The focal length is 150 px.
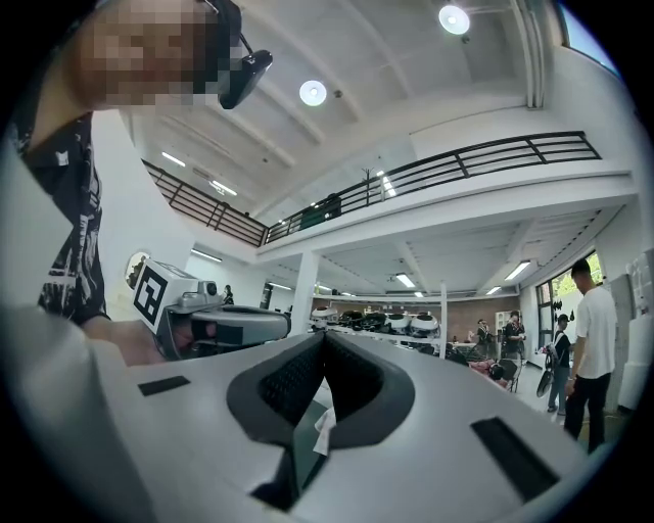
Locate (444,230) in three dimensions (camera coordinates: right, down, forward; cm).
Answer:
(145.9, -34.4, 163.7)

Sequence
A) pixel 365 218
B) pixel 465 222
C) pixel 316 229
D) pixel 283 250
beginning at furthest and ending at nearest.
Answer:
pixel 283 250
pixel 316 229
pixel 365 218
pixel 465 222

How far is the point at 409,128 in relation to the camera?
2.62m

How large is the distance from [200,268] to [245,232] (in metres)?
1.94

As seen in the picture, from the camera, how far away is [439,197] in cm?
155.2

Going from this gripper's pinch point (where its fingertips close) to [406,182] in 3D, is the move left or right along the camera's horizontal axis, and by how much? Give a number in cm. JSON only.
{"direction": "right", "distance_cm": 138.0}

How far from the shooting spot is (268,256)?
13.670 ft

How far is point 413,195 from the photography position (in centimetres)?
179.9

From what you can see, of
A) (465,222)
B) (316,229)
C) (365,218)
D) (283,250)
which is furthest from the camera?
(283,250)

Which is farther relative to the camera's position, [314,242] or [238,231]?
[238,231]

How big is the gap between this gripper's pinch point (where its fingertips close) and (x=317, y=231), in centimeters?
285.8

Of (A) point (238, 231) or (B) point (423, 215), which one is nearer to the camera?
(B) point (423, 215)

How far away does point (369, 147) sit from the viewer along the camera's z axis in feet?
10.81

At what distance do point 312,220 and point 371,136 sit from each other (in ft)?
8.83

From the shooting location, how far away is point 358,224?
2.39 metres

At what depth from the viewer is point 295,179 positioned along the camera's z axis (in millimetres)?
5099

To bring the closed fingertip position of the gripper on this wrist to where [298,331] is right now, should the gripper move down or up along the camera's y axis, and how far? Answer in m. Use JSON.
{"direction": "down", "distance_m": 1.242}

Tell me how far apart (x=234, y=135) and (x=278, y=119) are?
1.81m

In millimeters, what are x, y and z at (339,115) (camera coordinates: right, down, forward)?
(398, -4306, 3690)

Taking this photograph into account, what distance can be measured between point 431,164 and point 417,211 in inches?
46.95

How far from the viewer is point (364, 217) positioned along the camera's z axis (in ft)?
7.34

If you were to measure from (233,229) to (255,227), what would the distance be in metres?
0.89

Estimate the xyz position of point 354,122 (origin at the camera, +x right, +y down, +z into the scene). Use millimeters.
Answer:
(843, -4183, 3805)

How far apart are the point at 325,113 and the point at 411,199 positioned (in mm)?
4247

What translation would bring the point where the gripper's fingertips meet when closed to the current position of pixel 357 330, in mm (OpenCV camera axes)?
(401, 885, 1762)

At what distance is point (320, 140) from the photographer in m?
4.39

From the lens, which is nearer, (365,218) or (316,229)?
(365,218)
